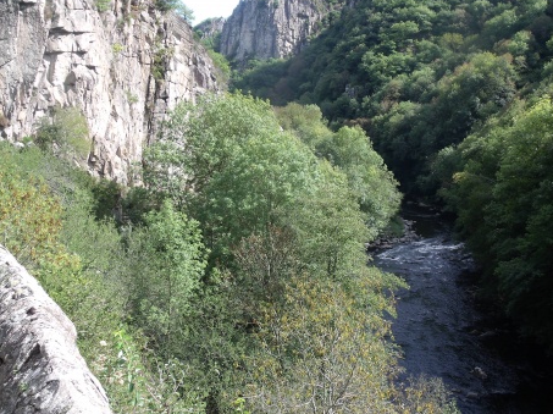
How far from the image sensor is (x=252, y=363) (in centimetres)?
1486

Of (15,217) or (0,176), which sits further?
(0,176)

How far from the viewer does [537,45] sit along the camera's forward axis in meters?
58.7

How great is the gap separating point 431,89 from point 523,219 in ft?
166

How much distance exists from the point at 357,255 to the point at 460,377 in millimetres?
6231

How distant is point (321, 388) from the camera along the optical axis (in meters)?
11.3

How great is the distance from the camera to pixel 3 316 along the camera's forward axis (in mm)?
6353

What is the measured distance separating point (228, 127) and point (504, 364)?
17253 mm

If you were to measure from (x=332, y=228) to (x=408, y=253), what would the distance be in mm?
17738

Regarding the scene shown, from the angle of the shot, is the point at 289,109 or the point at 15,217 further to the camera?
the point at 289,109

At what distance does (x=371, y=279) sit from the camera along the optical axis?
18934 mm

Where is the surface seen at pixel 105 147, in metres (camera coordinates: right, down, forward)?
(-11.73, -4.13, 33.43)

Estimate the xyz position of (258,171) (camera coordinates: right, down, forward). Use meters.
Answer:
(-0.81, -1.58, 21.55)

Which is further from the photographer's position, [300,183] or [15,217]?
[300,183]

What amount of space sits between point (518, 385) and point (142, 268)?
587 inches

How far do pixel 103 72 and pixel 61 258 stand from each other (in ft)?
85.2

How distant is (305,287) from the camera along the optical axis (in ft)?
53.6

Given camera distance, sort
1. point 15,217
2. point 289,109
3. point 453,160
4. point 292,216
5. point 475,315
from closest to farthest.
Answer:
1. point 15,217
2. point 292,216
3. point 475,315
4. point 453,160
5. point 289,109

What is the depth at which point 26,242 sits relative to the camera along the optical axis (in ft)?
36.4

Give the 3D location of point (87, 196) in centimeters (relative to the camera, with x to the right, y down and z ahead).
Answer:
(-909, -55, 2353)

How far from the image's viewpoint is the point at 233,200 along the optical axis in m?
21.6

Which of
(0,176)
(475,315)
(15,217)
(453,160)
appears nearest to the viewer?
(15,217)

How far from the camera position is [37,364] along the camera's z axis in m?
5.29
